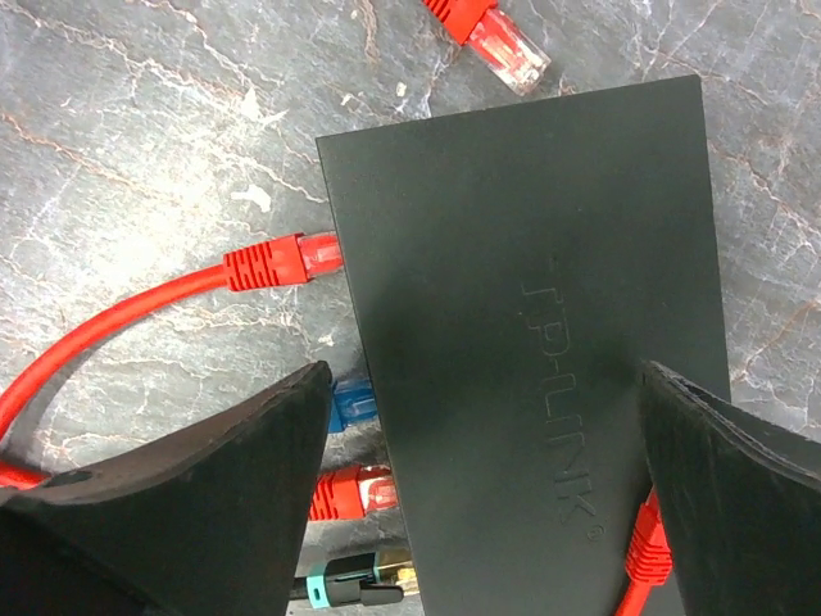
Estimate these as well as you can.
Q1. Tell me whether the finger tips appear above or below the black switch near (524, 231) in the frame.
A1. Below

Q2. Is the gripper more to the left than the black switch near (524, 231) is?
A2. Yes

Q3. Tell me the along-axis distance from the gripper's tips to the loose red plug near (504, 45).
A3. 2.7 inches

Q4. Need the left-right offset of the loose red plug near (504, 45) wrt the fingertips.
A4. 0.2 inches right

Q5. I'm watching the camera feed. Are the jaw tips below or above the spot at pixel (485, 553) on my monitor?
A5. Above

